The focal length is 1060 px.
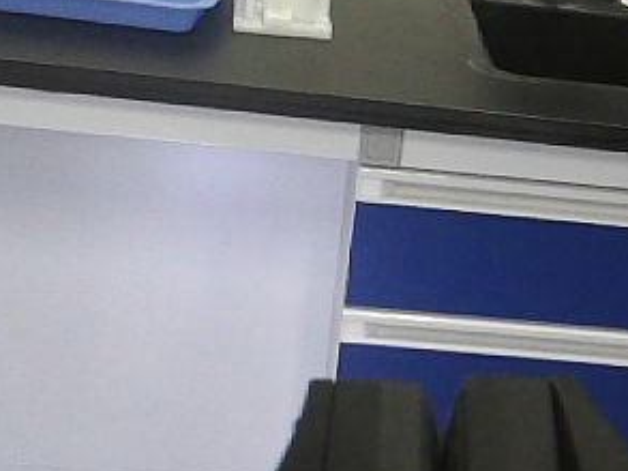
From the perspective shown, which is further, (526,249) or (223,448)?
(223,448)

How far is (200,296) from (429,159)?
56.0 cm

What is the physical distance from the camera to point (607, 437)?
10.2cm

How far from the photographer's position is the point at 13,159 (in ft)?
4.453

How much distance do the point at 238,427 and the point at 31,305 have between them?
32.2 centimetres

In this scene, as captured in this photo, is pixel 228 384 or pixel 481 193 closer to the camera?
pixel 481 193

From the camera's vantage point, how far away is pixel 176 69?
93.4 cm

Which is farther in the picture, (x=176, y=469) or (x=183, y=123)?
(x=176, y=469)

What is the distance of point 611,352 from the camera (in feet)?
3.330

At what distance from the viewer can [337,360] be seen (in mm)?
1033

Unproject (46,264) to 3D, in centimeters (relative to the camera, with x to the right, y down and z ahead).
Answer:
(-34.1, 3.5, 141.4)

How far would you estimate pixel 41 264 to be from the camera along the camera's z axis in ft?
4.640

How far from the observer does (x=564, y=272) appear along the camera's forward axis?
0.986 m

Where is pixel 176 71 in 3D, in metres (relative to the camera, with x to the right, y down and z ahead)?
(-0.118, -0.142, 0.928)

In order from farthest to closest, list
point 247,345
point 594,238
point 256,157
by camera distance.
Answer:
1. point 247,345
2. point 256,157
3. point 594,238

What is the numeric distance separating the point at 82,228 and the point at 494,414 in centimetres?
132.5

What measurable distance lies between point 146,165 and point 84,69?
1.468 ft

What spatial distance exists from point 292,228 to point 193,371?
0.822 ft

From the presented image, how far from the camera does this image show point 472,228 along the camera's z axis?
97.3 cm

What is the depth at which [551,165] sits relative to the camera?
93.7 centimetres

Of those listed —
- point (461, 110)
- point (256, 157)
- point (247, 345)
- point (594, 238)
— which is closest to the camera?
point (461, 110)

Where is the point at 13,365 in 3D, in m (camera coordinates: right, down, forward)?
(-0.394, 0.170, 1.476)

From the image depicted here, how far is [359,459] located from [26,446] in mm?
1505
